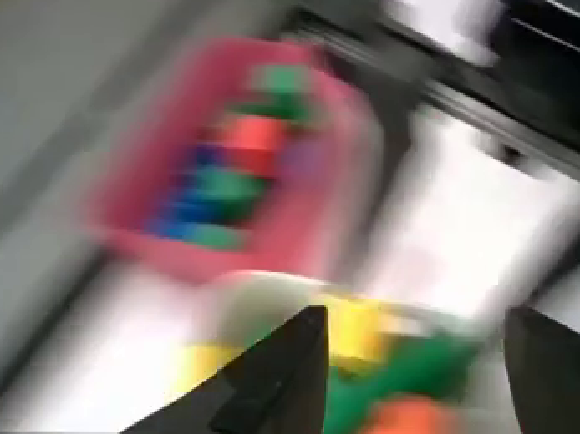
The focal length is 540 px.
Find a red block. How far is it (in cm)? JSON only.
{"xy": [253, 141], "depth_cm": 36.4}
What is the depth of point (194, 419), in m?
0.064
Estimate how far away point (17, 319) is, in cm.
144.2
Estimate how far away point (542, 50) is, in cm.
16.4
